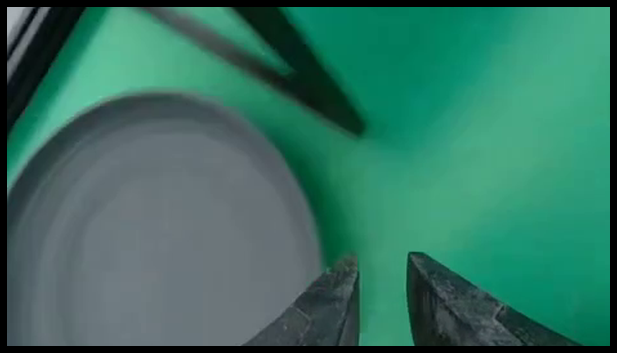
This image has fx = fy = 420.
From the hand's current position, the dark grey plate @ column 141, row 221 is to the left.
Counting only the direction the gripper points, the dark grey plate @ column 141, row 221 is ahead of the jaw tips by 0.13 m.
